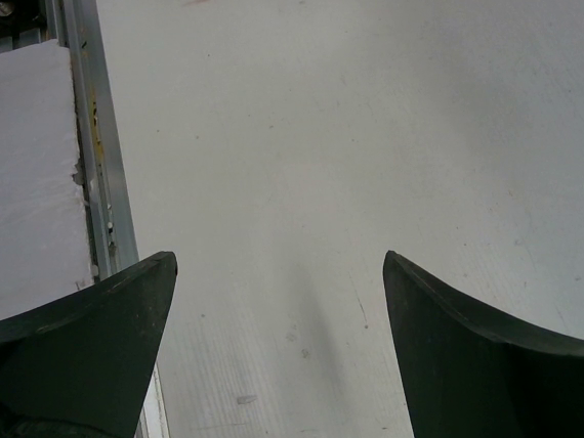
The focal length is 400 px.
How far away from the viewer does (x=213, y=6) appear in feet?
1.321

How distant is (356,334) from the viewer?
0.288 m

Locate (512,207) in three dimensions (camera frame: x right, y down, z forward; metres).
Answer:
(0.172, -0.009, 0.309)

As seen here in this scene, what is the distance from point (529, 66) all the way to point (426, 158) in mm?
132

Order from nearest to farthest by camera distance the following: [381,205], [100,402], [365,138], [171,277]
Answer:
[100,402] → [171,277] → [381,205] → [365,138]

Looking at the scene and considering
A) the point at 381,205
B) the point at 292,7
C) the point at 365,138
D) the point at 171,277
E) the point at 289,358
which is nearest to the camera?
the point at 171,277

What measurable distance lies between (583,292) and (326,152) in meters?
0.218

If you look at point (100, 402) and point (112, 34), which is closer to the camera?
point (100, 402)

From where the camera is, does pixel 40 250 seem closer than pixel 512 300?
No

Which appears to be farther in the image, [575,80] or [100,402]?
[575,80]

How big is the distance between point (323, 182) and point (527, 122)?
179mm

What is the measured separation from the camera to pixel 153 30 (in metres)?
0.399

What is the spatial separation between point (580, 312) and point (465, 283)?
0.262ft

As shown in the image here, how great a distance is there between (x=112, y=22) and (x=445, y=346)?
0.450 m

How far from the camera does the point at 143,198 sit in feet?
1.110

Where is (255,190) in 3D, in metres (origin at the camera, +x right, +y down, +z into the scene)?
(-0.030, -0.023, 0.331)

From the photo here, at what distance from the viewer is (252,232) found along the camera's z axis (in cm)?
32.0

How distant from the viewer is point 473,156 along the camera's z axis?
1.068ft

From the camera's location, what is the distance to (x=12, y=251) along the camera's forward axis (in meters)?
0.330

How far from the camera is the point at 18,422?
2.66 inches

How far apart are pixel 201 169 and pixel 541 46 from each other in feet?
1.058

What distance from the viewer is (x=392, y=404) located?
0.270 metres

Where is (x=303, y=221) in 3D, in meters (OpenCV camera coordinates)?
(0.009, 0.002, 0.319)
